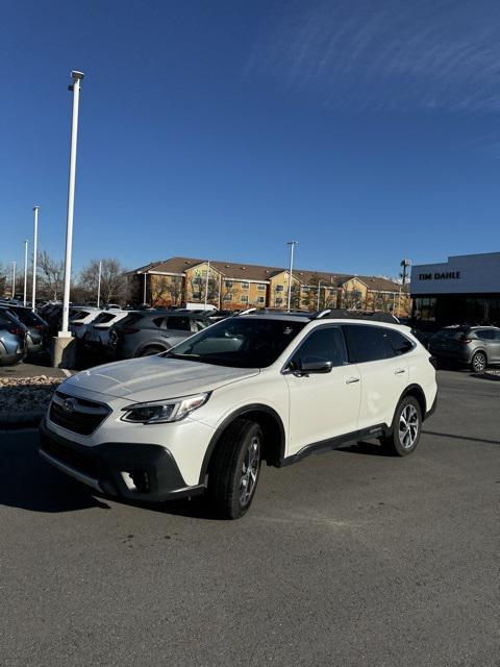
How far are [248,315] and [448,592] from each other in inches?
136

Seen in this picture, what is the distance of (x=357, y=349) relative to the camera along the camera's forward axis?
579cm

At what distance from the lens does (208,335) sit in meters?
5.85

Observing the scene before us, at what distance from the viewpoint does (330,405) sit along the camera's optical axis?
510 cm

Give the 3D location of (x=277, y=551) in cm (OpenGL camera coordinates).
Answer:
(19, -153, -379)

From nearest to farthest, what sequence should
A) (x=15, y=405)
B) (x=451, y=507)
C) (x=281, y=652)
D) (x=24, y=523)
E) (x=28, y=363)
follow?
(x=281, y=652) → (x=24, y=523) → (x=451, y=507) → (x=15, y=405) → (x=28, y=363)

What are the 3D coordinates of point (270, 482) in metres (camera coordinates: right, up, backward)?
(0.20, -1.45, -5.28)

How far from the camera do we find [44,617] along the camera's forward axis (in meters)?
2.90

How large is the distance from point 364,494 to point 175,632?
267cm

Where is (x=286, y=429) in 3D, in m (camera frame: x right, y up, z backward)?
(0.31, -0.82, -4.61)

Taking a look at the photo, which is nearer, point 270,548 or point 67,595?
point 67,595

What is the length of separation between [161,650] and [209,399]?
5.74 ft

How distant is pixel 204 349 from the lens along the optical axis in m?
5.55

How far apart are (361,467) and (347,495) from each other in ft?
3.22

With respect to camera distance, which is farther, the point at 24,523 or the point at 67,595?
the point at 24,523

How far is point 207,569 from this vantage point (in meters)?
3.51

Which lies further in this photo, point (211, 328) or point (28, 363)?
point (28, 363)

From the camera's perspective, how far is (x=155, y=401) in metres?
3.94

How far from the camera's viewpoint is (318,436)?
16.4 feet

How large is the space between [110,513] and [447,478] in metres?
3.45

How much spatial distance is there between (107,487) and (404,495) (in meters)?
2.81

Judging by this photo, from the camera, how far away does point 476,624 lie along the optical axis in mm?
3010

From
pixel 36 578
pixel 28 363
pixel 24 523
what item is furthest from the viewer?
pixel 28 363
